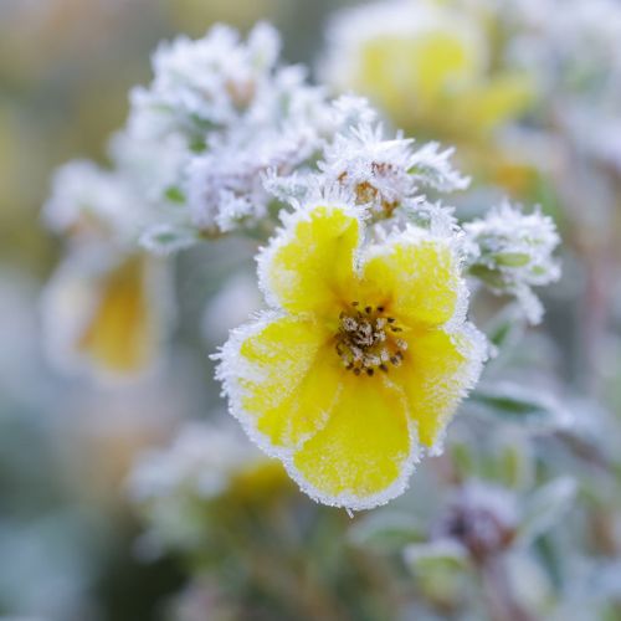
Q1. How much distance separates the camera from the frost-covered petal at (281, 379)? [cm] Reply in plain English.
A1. The range from the camera to the frost-covered petal at (281, 379) is 17.1 cm.

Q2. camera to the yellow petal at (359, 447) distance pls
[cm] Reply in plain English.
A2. By my estimate, the yellow petal at (359, 447) is 17.3 cm from the camera.

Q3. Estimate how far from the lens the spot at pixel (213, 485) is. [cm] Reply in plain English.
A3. From the lens, the spot at pixel (213, 485) is about 25.3 cm away.

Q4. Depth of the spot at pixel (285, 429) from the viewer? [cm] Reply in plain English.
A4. The spot at pixel (285, 429) appears at a camera distance of 17.0 cm.

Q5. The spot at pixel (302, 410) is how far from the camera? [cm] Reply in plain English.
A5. The scene depth at the spot at pixel (302, 410) is 17.2 cm.

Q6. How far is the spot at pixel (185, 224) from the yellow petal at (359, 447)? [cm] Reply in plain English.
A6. The estimated distance from the yellow petal at (359, 447) to the spot at pixel (185, 224) is 3.8 cm.

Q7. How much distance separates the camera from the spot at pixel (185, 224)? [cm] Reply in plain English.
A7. The scene depth at the spot at pixel (185, 224) is 19.5 cm.

